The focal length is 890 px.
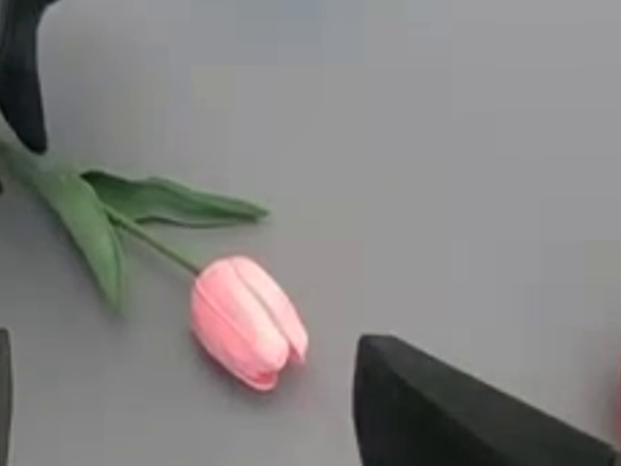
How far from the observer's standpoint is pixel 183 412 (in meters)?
0.306

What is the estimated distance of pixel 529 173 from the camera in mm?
367

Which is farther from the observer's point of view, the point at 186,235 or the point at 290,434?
the point at 186,235

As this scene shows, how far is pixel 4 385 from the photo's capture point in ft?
0.302

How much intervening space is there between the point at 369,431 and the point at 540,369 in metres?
0.223

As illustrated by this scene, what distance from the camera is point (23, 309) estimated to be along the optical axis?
329 mm

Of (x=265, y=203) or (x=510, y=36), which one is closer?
(x=265, y=203)

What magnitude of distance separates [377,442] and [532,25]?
34.2 centimetres

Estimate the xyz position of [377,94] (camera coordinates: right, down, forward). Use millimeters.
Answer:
(26, -60, 392)

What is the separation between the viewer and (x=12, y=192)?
0.363 meters

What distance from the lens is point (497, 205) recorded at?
357 millimetres

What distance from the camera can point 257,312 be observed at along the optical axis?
30.0 centimetres

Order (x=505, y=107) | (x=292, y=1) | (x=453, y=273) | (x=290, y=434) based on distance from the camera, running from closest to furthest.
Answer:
(x=290, y=434) < (x=453, y=273) < (x=505, y=107) < (x=292, y=1)

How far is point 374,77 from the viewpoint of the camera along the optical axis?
1.305 ft

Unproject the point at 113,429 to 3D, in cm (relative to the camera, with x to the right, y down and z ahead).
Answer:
(-6.9, 6.9, 30.2)

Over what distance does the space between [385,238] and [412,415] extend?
25.5 cm

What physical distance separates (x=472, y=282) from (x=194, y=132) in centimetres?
13.0

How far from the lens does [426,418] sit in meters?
0.092

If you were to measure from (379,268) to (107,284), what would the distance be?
0.101 meters

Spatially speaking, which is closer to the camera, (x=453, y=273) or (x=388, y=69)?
(x=453, y=273)

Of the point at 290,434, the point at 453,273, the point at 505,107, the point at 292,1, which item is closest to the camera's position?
the point at 290,434

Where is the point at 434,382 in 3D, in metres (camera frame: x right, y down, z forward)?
(0.012, 0.015, 0.097)

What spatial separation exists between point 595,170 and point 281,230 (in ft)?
0.395
